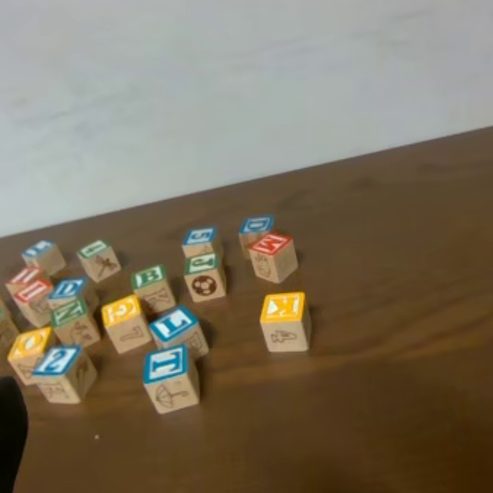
If motion from the blue block located at (167,372)'s position to the yellow block located at (283,314)'s position continued one more equal step, would it end up to the left or right of the yellow block located at (283,314)?
Answer: right
If the robot pushed the yellow block located at (283,314) sideways toward the blue block located at (167,372), would it push to the left or right, as seen by the camera?
Answer: left
